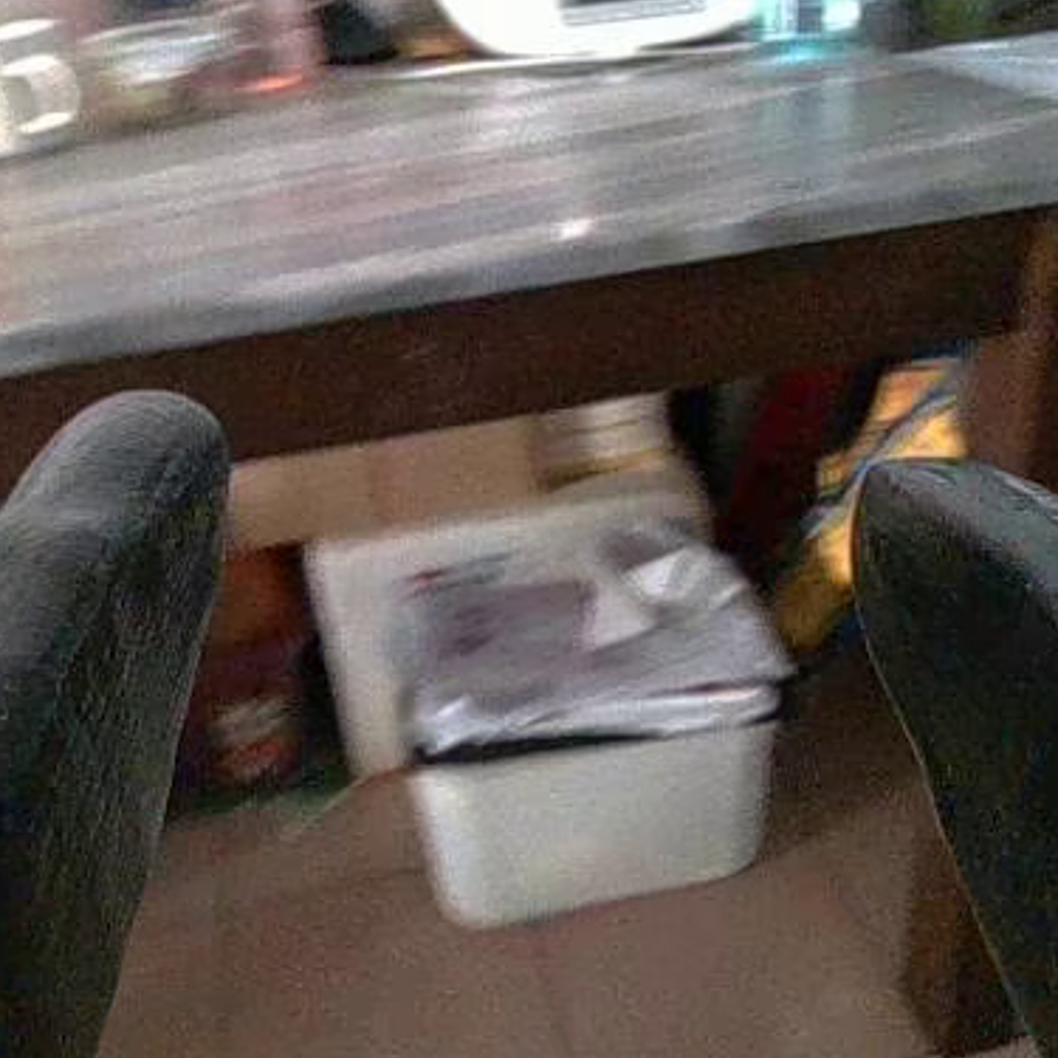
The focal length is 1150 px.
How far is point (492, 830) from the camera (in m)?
0.992
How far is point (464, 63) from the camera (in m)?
0.941
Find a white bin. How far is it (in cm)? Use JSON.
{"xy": [545, 833], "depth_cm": 100.4}
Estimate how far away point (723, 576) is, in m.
1.011
